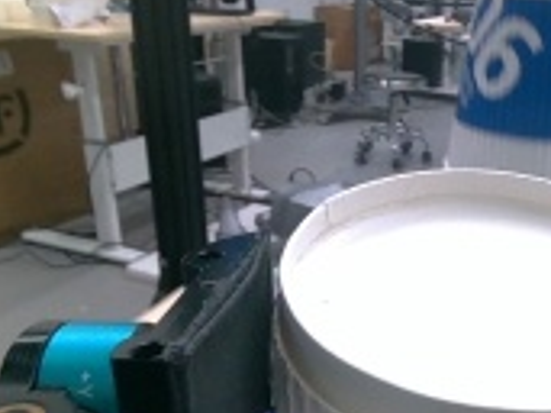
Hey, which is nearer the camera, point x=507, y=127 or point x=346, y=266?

point x=346, y=266

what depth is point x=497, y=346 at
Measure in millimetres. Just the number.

82

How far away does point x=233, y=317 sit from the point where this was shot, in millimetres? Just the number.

85

